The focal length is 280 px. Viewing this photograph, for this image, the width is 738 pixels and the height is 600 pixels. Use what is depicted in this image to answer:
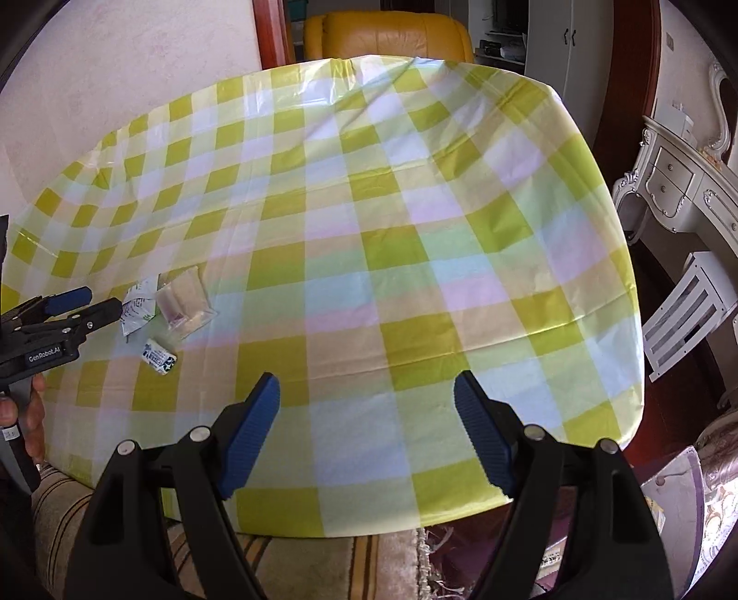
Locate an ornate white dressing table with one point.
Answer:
[684, 185]

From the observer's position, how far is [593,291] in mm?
191

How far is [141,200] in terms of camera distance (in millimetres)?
381

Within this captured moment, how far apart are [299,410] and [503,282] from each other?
0.198 meters

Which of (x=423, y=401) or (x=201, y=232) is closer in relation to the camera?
(x=423, y=401)

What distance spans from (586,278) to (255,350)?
287 mm

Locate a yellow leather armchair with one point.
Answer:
[392, 35]

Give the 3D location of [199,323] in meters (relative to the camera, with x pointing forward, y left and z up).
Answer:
(0.214, 0.145, -0.017)

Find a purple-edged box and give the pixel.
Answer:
(678,498)

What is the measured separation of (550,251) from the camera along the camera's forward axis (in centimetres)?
22.5

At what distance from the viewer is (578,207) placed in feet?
0.640

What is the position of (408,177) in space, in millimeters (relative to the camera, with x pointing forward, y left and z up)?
(324, -50, 155)

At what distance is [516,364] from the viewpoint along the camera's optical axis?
0.187 meters

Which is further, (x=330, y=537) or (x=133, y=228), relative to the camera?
(x=133, y=228)

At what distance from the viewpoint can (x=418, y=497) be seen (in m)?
0.139

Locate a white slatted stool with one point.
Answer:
[692, 314]

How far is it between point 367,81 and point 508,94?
11.55 inches

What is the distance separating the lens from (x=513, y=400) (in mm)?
171

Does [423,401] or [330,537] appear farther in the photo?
[423,401]

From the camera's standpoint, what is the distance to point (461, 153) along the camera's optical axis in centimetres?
30.0

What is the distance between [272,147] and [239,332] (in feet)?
1.128
